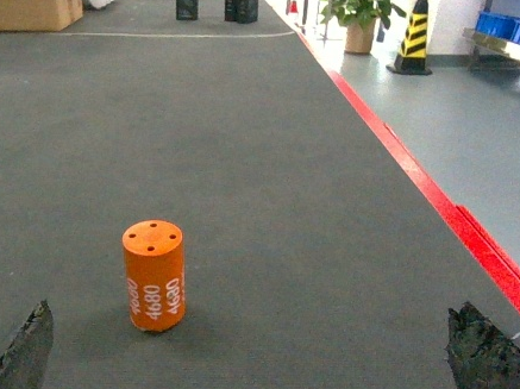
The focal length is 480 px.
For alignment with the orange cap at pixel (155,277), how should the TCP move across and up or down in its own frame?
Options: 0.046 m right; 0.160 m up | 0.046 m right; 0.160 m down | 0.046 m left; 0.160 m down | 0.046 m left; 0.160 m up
0.046 m left; 0.160 m down
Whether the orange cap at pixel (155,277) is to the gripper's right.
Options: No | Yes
No
